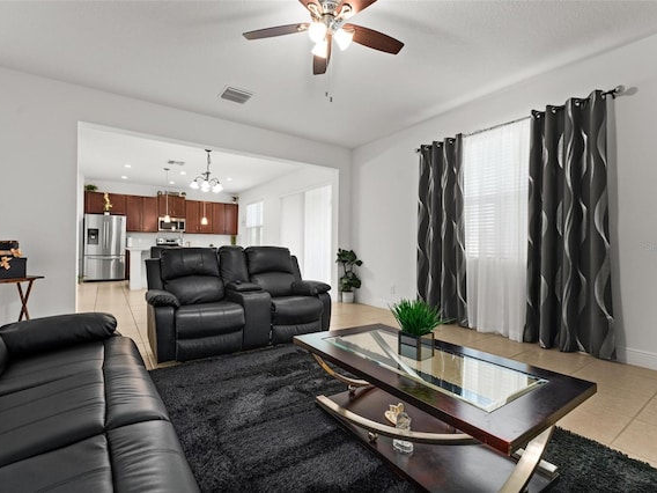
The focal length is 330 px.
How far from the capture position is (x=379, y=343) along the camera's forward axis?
6.32 feet

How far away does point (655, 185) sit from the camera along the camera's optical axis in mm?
2799

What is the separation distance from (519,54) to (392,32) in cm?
126

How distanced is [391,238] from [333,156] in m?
1.79

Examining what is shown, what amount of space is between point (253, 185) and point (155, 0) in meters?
6.93

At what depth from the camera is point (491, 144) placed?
3.84 metres

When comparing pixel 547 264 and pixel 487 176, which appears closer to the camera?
pixel 547 264

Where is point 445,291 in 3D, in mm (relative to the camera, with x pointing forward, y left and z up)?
(4160, -1454, -556)

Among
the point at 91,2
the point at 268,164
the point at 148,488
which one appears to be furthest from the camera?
the point at 268,164

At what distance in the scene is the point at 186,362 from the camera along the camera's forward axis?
8.79ft

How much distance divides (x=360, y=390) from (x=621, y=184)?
291 centimetres

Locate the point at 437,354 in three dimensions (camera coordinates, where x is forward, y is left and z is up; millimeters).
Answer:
(1748, -569, -567)

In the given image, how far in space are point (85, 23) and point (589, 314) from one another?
4.90 m

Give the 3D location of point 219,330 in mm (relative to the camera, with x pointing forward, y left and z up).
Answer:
(2790, 945, -722)

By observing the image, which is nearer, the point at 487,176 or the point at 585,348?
the point at 585,348

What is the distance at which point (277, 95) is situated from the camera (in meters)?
3.82

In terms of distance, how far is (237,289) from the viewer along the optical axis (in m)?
3.10

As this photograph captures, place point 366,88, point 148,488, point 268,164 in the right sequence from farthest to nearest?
point 268,164, point 366,88, point 148,488

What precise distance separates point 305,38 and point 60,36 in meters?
2.07

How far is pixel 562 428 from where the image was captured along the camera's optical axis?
1.86 m

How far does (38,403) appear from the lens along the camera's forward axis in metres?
1.14

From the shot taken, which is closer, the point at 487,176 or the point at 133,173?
the point at 487,176

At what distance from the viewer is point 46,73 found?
3261 mm
